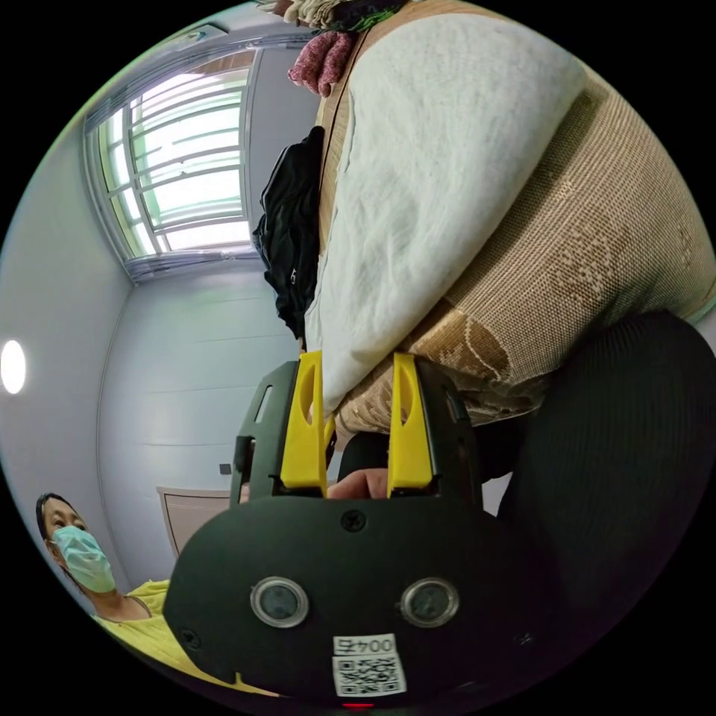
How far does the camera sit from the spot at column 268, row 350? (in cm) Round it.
Roughly 224 cm.

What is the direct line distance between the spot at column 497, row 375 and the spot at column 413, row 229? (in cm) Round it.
Roughly 11 cm.

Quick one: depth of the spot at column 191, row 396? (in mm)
Roughly 1782 mm.

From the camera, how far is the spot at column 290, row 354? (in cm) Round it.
Roughly 229 cm.

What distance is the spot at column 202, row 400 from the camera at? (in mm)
Roughly 1805 mm.

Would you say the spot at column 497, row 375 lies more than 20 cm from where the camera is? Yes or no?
No.

